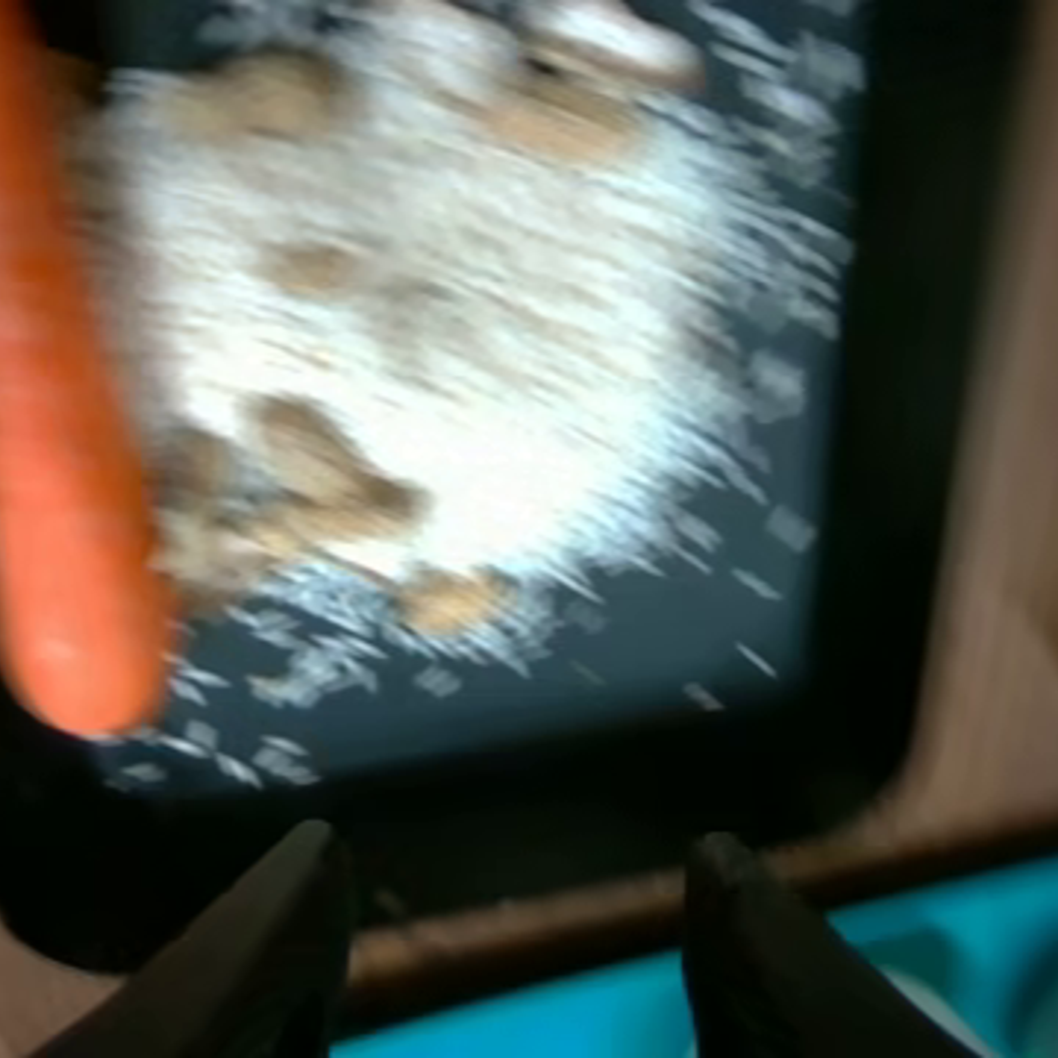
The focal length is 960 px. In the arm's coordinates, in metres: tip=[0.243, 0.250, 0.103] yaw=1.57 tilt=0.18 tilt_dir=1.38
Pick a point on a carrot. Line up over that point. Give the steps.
Carrot: at (77, 598)
Spot straight below the gripper: (423, 470)
Offset right in the picture ≈ -0.060 m
Offset up in the picture ≈ -0.011 m
Picture right, in the arm's axes = (cos(yaw), sin(yaw)) = (cos(1.57), sin(1.57)) = (0.001, 1.000)
Picture up, in the arm's axes = (-sin(yaw), cos(yaw)) = (-1.000, 0.001)
Move = offset right × picture right + offset up × picture up = -0.060 × (0.001, 1.000) + (-0.011) × (-1.000, 0.001) = (0.011, -0.060) m
Goal = tip + move = (0.243, 0.250) + (0.011, -0.060) = (0.254, 0.190) m
Distance to move = √(0.011² + (-0.060)²) = 0.061 m
Lined up to begin with (within 0.02 m)? 0.061 ≥ 0.02, so no
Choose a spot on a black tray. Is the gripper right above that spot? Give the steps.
Black tray: at (539, 809)
Spot straight below the gripper: (423, 470)
Offset right in the picture ≈ 0.026 m
Offset up in the picture ≈ -0.094 m
Picture right, in the arm's axes = (cos(yaw), sin(yaw)) = (cos(1.57), sin(1.57)) = (0.001, 1.000)
Picture up, in the arm's axes = (-sin(yaw), cos(yaw)) = (-1.000, 0.001)
Move = offset right × picture right + offset up × picture up = 0.026 × (0.001, 1.000) + (-0.094) × (-1.000, 0.001) = (0.094, 0.026) m
Goal = tip + move = (0.243, 0.250) + (0.094, 0.026) = (0.337, 0.276) m
Distance to move = √(0.094² + 0.026²) = 0.098 m
Lined up (within 0.02 m)? 0.098 ≥ 0.02, so no
